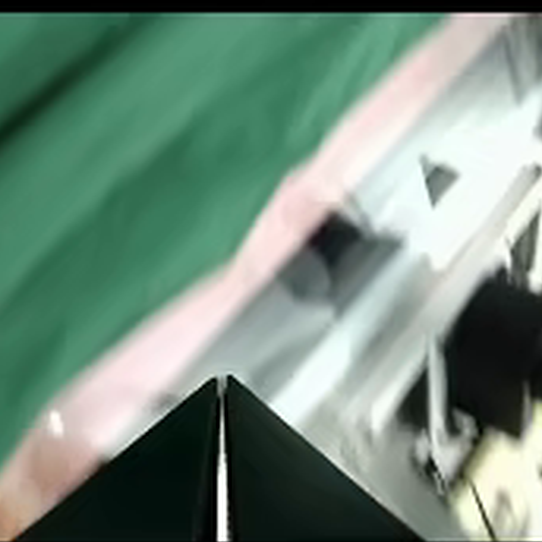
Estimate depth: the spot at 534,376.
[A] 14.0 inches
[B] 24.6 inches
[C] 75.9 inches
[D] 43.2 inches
B

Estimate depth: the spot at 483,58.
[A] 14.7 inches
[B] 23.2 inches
B

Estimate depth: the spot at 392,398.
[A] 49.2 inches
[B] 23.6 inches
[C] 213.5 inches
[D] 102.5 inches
B

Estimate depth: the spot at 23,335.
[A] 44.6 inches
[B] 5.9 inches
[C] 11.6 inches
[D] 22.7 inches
C

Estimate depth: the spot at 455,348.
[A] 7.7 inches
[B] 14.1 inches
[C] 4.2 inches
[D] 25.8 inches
D

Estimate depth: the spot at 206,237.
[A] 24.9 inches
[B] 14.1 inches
B

